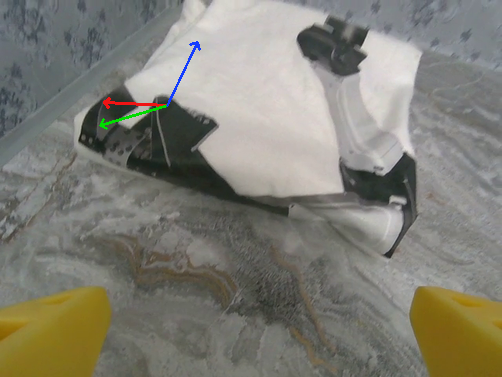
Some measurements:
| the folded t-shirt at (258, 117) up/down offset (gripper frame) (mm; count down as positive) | -29 |
